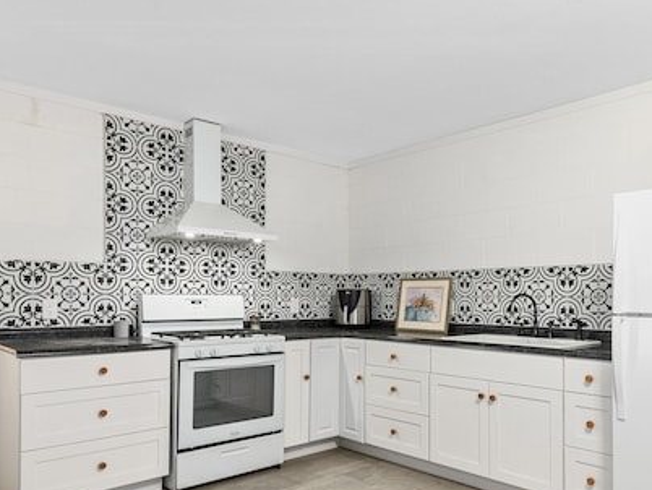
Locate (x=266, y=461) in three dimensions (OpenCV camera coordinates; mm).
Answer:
(-368, 1355, 3414)

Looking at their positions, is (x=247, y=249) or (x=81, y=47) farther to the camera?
(x=247, y=249)

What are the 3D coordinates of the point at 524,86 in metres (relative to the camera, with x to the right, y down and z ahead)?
(1.13, -0.89, 3.21)

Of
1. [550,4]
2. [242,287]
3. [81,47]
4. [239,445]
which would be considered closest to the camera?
[550,4]

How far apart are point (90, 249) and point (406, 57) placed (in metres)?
2.17

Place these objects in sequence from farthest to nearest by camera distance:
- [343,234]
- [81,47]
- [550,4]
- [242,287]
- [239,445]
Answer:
[343,234], [242,287], [239,445], [81,47], [550,4]

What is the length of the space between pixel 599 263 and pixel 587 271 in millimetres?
79

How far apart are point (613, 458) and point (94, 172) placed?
3.22 meters

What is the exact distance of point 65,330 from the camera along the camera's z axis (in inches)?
129

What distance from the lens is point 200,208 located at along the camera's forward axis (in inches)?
146

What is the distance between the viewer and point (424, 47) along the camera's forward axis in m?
2.74

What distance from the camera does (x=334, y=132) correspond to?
4.10 metres

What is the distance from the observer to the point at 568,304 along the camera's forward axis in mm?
3337

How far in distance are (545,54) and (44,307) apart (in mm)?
3041

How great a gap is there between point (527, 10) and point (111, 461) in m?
2.91

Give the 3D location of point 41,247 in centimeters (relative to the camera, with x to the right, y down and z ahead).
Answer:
(-165, 2, 327)

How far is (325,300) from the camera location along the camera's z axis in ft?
15.5

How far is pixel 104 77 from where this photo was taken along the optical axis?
3.12 metres

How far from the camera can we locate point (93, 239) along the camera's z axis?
11.4ft

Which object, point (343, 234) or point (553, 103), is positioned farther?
point (343, 234)

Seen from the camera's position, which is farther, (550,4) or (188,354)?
(188,354)

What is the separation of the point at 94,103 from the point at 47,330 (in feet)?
4.59

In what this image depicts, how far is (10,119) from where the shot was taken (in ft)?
10.6
